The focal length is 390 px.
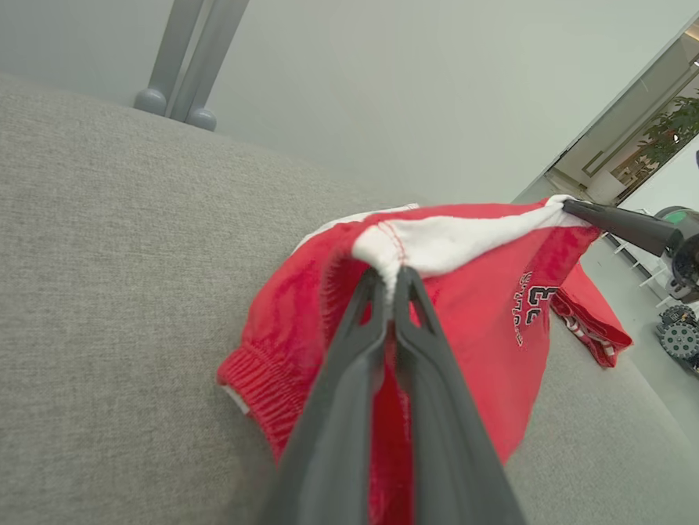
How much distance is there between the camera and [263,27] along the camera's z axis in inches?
21.44

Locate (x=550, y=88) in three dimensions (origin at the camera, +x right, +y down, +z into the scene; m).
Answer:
(0.470, -0.407, 0.847)

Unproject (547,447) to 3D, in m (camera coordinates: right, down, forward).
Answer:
(0.143, 0.134, 0.266)

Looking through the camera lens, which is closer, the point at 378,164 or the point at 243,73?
the point at 243,73

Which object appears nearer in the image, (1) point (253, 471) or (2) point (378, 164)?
(1) point (253, 471)

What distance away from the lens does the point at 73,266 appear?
0.172 m

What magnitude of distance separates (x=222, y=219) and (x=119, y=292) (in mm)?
83

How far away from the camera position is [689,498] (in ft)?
1.176

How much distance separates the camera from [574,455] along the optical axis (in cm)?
27.9

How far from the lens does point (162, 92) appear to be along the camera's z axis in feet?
1.886

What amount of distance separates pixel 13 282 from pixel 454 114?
80.9 centimetres

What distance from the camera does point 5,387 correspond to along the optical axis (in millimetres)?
131

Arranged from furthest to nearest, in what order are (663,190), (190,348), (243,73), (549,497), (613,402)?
(663,190) > (243,73) > (613,402) > (549,497) > (190,348)

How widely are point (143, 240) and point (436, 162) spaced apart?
31.46 inches

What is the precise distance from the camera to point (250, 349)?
0.165m

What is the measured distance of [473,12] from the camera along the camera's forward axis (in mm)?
637

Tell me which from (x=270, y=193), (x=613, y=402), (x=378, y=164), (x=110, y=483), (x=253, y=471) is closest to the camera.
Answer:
(x=110, y=483)

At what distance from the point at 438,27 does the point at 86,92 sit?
0.551 m

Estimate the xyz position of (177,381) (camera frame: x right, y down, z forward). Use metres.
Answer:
(-0.070, 0.049, 0.161)

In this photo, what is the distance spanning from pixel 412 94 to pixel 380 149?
0.128m

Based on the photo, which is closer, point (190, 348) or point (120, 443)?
point (120, 443)

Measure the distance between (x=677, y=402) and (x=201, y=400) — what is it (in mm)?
2276

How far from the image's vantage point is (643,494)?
1.014 feet
